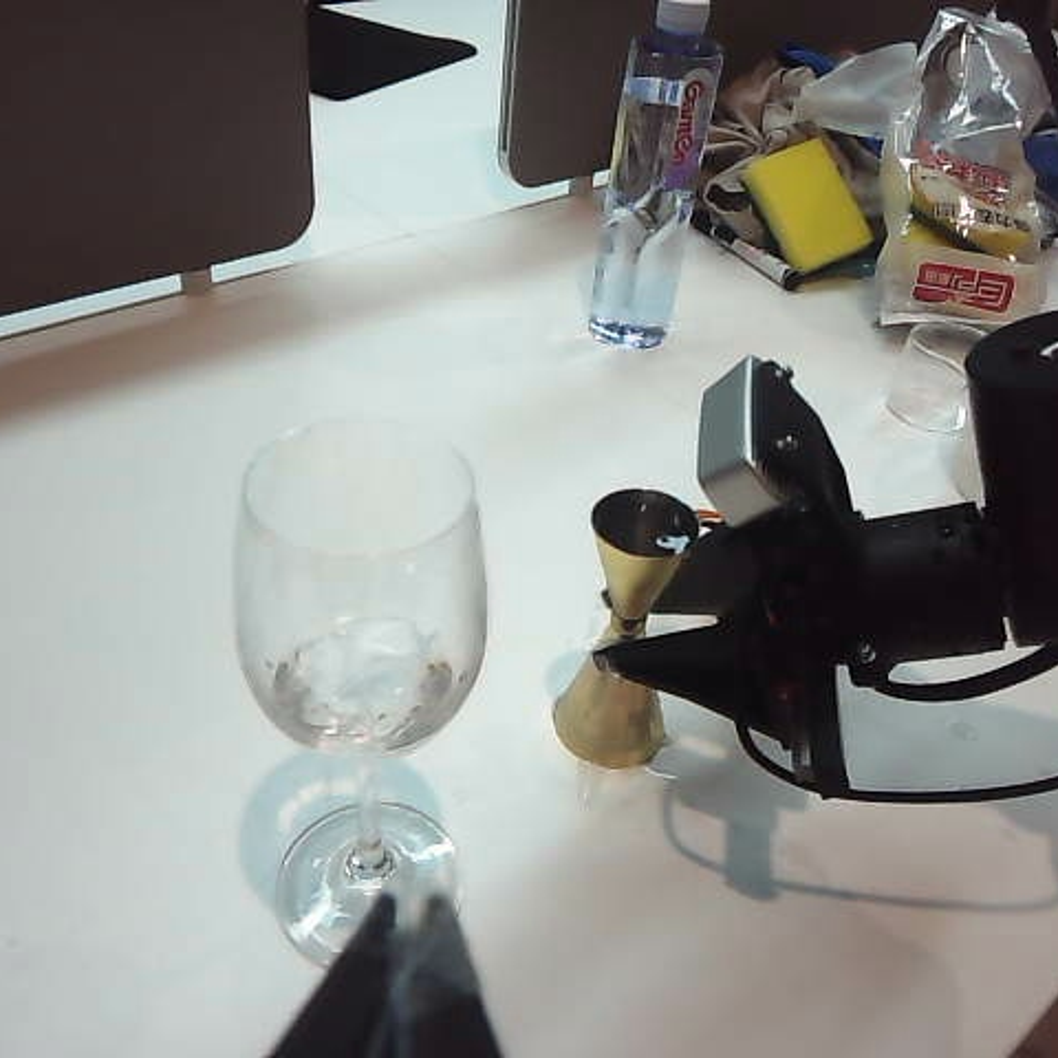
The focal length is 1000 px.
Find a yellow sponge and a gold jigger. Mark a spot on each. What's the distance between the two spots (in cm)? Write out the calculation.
Yellow sponge: pixel (799, 188), depth ≈ 84.5 cm
Gold jigger: pixel (607, 715), depth ≈ 44.7 cm
Difference in the image plane ≈ 42.2 cm
Depth difference = 84.5 - 44.7 = 39.8 cm
Distance = sqrt(difference in the image plane^2 + depth difference^2) = sqrt(42.2^2 + 39.8^2) = 58.0 cm
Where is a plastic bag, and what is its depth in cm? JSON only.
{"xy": [959, 254], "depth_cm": 75.4}
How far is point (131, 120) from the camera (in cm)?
65.5
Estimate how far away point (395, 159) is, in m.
1.018
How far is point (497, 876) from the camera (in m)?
0.410
